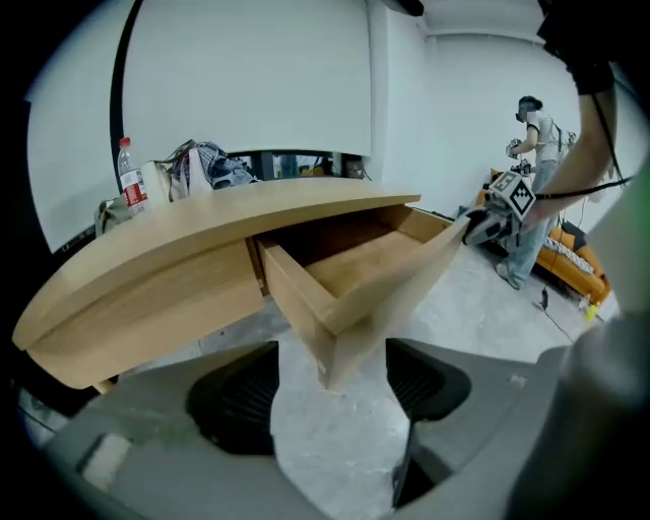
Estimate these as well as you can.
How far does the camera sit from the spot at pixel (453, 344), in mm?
420 millimetres

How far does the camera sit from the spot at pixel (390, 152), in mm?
1133 millimetres

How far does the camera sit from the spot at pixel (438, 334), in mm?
463 millimetres

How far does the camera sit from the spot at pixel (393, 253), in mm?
287 millimetres

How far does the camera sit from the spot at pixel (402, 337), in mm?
473 millimetres

